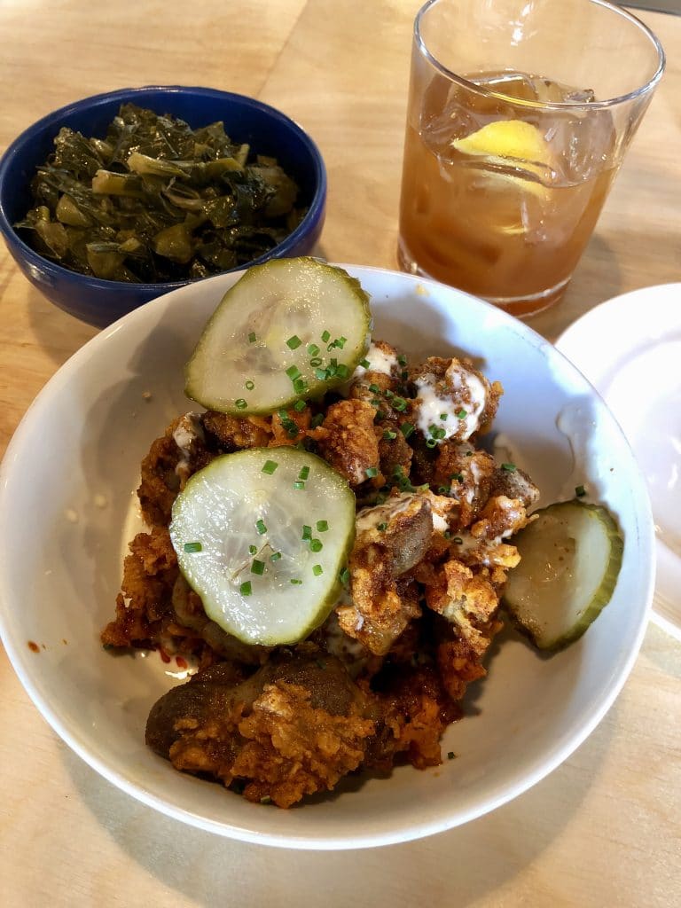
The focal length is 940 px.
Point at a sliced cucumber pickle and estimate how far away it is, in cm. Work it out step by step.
Location: (264, 540)
Opposite edges: (262, 448), (268, 644)
Size in pixels = sqrt((268 - 262)^2 + (644 - 448)^2) = 196 px
Real size: about 5.3 cm
Depth = focal length * real size / size in pixels = 940 * 5.3 / 196 = 25.4 cm
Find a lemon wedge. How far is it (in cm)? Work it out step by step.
Location: (511, 151)
Opposite edges: (453, 139), (550, 167)
Size in pixels = sqrt((550 - 453)^2 + (167 - 139)^2) = 101 px
Real size: about 3.4 cm
Depth = focal length * real size / size in pixels = 940 * 3.4 / 101 = 31.6 cm
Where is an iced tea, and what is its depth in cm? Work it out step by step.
Location: (504, 186)
Opposite edges: (469, 292), (538, 77)
Size in pixels = sqrt((538 - 469)^2 + (292 - 77)^2) = 226 px
Real size: about 8.2 cm
Depth = focal length * real size / size in pixels = 940 * 8.2 / 226 = 34.1 cm
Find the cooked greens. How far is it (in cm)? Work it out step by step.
Location: (156, 201)
Opposite edges: (34, 199), (295, 201)
Size in pixels = sqrt((295 - 34)^2 + (201 - 199)^2) = 261 px
Real size: about 10.0 cm
Depth = focal length * real size / size in pixels = 940 * 10.0 / 261 = 36.0 cm
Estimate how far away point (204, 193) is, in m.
0.364
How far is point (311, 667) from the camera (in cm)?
25.4
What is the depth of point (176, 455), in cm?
29.3
